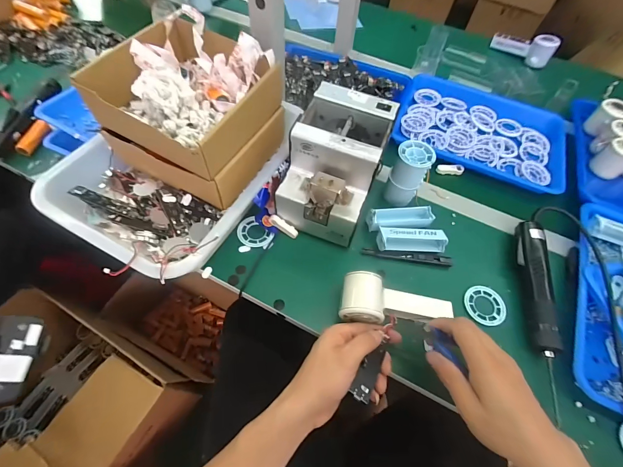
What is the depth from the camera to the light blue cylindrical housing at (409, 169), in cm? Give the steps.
Edge pixels: (421, 141), (399, 206)
Real span parallel to the image plane ≈ 11.4 cm
Apparent span = sqrt((421 - 399)^2 + (206 - 141)^2) = 69 px
Focal length ≈ 300 px
Depth = focal length * real span / apparent span = 300 * 11.4 / 69 = 49.6 cm
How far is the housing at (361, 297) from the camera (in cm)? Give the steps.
Edge pixels: (361, 270), (361, 322)
Real span parallel to the image plane ≈ 7.1 cm
Apparent span = 322 - 270 = 52 px
Depth = focal length * real span / apparent span = 300 * 7.1 / 52 = 41.0 cm
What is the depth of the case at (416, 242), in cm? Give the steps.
Edge pixels: (376, 238), (448, 241)
Real span parallel to the image plane ≈ 11.4 cm
Apparent span = sqrt((448 - 376)^2 + (241 - 238)^2) = 72 px
Depth = focal length * real span / apparent span = 300 * 11.4 / 72 = 47.5 cm
